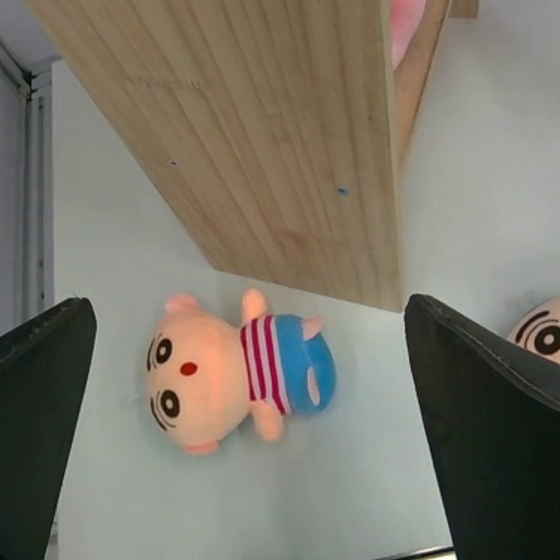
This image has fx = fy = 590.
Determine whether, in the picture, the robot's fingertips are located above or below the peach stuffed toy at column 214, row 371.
Above.
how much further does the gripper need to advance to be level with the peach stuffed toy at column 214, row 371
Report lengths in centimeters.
Approx. 14.3 centimeters.
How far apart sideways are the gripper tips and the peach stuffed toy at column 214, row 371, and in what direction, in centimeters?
Left 2.6 centimeters.
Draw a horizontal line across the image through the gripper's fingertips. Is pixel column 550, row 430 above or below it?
Below.
